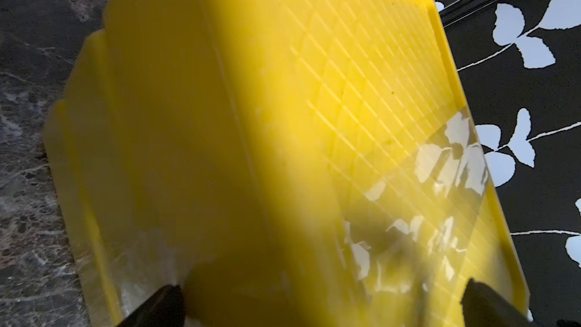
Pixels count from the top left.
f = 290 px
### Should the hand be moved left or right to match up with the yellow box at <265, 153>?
Left, no doubt.

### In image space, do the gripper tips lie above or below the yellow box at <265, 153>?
In the picture, the gripper tips are below the yellow box at <265, 153>.

